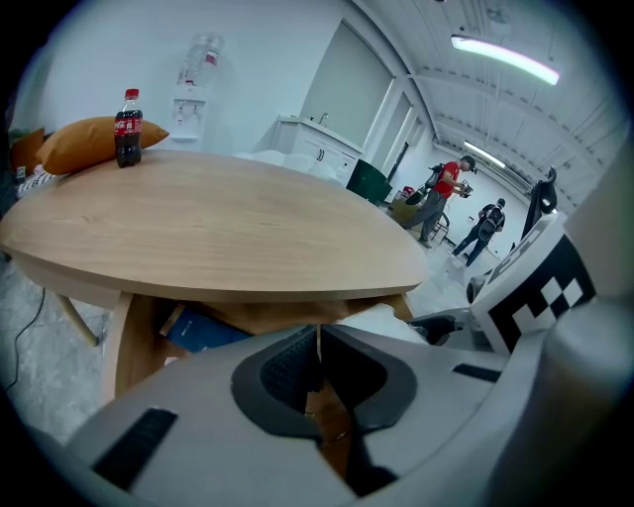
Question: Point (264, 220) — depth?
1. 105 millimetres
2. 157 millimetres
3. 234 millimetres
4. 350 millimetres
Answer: 2

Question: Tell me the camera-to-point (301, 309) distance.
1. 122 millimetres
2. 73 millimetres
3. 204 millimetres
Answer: 3

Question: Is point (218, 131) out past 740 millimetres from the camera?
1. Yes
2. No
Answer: 1

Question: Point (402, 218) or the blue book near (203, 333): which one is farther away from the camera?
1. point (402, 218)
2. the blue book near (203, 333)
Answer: 1

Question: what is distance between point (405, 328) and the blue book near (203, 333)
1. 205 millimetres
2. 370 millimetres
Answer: 1

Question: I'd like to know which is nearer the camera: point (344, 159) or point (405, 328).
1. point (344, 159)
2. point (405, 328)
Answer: 2

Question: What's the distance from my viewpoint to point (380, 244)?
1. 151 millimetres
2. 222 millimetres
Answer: 2

